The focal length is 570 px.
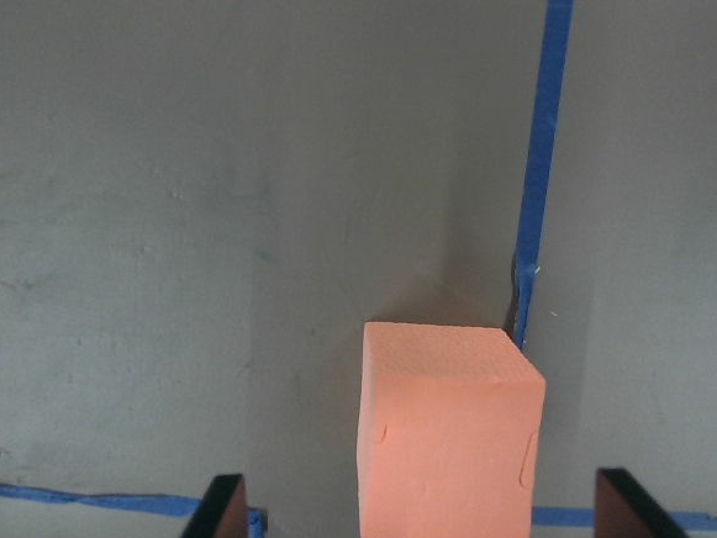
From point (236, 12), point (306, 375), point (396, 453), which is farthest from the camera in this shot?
point (306, 375)

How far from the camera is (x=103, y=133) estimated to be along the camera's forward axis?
22.6cm

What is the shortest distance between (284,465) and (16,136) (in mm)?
174

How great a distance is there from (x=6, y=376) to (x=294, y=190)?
14.6 centimetres

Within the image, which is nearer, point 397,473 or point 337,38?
point 397,473

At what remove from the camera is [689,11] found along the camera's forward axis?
22.1cm

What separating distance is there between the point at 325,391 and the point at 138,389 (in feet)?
0.262

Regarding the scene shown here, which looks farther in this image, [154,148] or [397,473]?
[154,148]

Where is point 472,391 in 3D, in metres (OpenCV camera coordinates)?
(0.038, 0.041, 0.189)

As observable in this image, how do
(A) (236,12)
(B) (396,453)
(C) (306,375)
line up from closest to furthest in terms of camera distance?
(B) (396,453) → (A) (236,12) → (C) (306,375)

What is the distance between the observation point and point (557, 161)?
23.2 cm

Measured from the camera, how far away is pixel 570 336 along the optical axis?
24.6 centimetres

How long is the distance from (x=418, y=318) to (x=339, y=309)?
0.034 meters

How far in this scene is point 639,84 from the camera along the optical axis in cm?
22.6

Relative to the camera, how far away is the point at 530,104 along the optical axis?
0.227 meters

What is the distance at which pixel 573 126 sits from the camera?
229 mm

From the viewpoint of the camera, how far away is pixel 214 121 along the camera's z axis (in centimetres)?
22.6

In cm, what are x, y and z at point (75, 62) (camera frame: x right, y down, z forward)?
(-10.7, -7.9, 22.1)

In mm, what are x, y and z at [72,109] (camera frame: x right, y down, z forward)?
(-110, -62, 225)

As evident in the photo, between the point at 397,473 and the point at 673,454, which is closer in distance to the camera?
the point at 397,473

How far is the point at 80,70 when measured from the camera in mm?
222

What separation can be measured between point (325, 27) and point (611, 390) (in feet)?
0.641

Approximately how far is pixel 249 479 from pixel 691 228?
220 millimetres
